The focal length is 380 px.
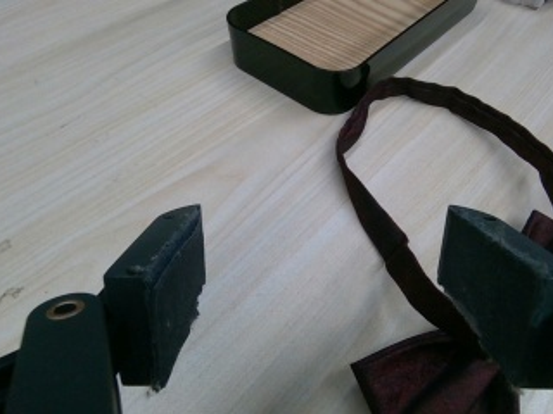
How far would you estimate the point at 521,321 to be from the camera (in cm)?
7.0

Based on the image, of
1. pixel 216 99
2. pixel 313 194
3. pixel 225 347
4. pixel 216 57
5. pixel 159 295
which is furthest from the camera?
pixel 216 57

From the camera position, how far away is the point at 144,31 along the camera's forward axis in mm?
281

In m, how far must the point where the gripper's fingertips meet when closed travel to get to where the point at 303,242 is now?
0.062

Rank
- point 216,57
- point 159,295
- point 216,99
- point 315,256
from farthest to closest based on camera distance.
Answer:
point 216,57
point 216,99
point 315,256
point 159,295

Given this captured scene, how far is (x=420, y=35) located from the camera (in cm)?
24.3

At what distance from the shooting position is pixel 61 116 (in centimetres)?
22.8

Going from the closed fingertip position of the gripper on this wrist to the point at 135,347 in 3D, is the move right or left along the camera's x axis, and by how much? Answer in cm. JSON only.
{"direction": "left", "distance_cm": 4.0}

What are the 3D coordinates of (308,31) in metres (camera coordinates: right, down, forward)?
(0.023, -0.123, 0.261)

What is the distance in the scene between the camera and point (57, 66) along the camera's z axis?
25.8 cm

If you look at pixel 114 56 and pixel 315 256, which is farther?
pixel 114 56

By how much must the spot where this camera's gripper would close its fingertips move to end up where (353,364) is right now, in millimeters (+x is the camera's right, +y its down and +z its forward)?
(14, 49, 19)

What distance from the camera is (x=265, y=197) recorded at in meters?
0.190

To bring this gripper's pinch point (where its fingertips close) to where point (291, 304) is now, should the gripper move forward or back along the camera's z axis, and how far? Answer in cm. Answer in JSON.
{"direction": "forward", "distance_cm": 4.4}

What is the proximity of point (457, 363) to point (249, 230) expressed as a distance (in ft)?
0.332

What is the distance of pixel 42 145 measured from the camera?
214mm

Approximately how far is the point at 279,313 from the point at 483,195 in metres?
0.120

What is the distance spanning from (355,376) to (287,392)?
0.084ft

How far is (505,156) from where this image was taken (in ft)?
0.667

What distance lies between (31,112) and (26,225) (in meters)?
0.085

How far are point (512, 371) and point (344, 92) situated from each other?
6.75 inches

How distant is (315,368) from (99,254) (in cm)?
10.8

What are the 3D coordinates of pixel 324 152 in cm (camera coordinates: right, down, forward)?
(2.6, -3.0, 20.7)

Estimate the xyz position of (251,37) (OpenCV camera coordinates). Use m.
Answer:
(-0.015, -0.101, 0.222)

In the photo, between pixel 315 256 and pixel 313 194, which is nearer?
pixel 315 256

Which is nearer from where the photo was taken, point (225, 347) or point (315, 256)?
point (225, 347)

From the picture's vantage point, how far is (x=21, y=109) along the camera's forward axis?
233mm
